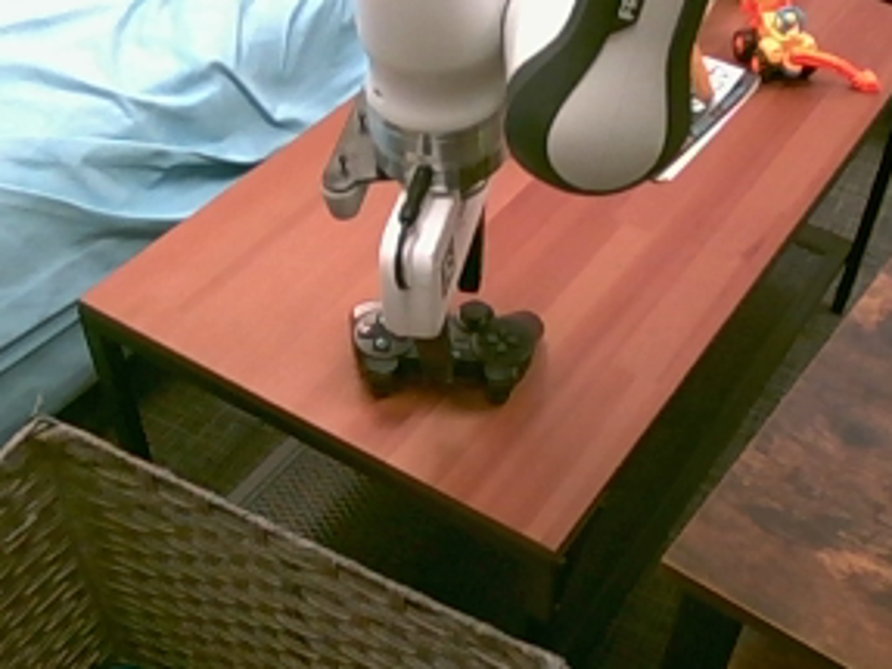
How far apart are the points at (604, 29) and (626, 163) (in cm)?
7.2
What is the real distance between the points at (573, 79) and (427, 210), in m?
0.173
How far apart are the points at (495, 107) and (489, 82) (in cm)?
1.8
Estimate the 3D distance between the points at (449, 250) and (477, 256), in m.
0.137
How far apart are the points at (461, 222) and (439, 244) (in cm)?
5.7
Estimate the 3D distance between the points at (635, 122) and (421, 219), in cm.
17.5
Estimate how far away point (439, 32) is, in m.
0.662
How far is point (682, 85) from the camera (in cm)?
61.3
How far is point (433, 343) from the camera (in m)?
0.844
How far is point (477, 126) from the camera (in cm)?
72.2
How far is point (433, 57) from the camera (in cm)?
67.3
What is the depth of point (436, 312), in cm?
75.6
